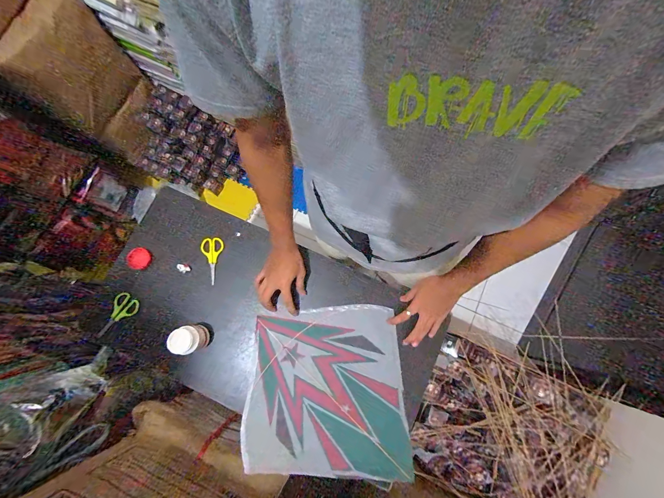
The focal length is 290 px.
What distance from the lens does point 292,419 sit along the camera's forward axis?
62.4 cm

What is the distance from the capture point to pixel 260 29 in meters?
0.21

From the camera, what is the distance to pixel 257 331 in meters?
0.67

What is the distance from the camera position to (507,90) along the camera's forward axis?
186 millimetres

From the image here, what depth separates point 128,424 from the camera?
27.04 inches

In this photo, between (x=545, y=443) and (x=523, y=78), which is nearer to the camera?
(x=523, y=78)

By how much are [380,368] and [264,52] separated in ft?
2.04

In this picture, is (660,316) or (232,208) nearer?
(660,316)

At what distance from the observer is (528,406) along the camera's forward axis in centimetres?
84.8

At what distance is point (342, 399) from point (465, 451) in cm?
50.4

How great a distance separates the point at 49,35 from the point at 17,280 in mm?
829

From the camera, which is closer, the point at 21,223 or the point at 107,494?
the point at 107,494

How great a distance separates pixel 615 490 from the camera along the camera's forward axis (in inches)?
36.54

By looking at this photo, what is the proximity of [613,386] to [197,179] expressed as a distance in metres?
1.73

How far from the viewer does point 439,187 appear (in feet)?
0.96

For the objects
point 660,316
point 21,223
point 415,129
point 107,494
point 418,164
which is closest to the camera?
point 415,129

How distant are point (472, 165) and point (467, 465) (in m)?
0.95

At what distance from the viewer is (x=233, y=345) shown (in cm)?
66.7

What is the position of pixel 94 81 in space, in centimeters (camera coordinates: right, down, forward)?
(-90.3, -63.6, 109.9)

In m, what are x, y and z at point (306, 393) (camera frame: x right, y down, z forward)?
(-0.057, 0.324, 0.647)

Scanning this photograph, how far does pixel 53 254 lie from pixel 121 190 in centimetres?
34.8

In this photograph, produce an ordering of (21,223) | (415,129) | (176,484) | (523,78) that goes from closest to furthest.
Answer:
(523,78)
(415,129)
(176,484)
(21,223)

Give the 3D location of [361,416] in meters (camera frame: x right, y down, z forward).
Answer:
(0.063, 0.361, 0.623)
